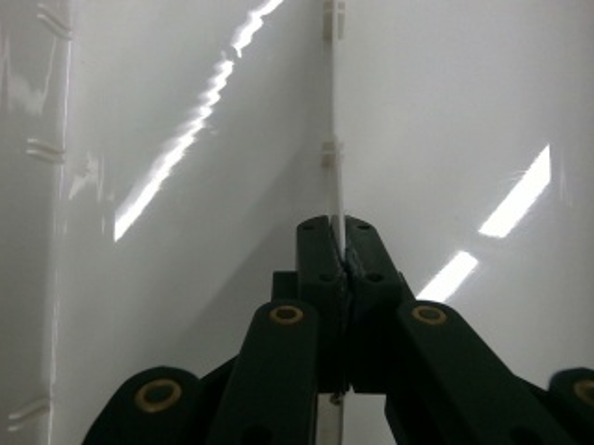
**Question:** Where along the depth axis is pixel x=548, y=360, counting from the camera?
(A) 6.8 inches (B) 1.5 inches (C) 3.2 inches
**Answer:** A

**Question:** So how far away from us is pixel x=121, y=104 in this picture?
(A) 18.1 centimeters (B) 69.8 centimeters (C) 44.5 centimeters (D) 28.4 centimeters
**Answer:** A

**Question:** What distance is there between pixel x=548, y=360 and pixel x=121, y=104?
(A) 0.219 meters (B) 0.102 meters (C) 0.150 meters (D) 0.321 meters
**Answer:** A

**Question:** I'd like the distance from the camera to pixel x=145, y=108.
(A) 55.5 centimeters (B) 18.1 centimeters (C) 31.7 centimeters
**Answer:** B

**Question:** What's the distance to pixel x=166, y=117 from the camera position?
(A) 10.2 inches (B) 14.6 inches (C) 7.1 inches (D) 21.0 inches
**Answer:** C

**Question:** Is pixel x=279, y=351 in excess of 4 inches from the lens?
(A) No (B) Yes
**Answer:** A

